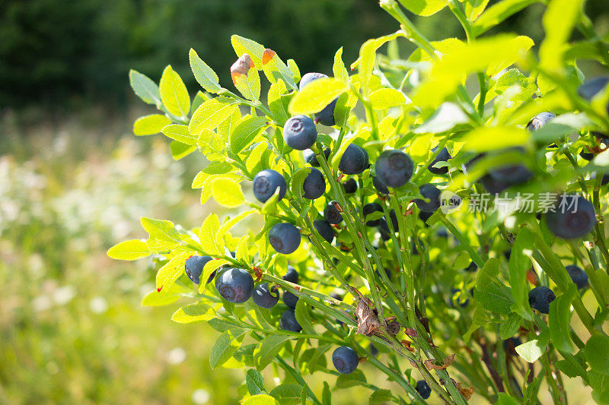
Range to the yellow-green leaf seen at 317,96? about 10.7 cm
